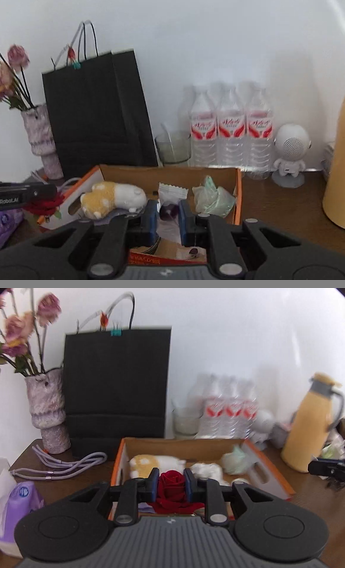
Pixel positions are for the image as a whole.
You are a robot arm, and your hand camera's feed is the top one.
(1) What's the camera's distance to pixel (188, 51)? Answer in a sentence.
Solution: It's 46.5cm away.
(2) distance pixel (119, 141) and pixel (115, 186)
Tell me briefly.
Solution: About 10.2cm.
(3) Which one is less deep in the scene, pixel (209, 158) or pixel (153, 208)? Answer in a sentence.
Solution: Pixel (153, 208) sits closer.
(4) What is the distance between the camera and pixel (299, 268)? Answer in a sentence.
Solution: The depth is 4.9cm.
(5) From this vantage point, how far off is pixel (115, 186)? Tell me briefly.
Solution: 43.5cm or so.
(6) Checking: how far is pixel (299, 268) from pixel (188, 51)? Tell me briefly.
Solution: About 48.0cm apart.
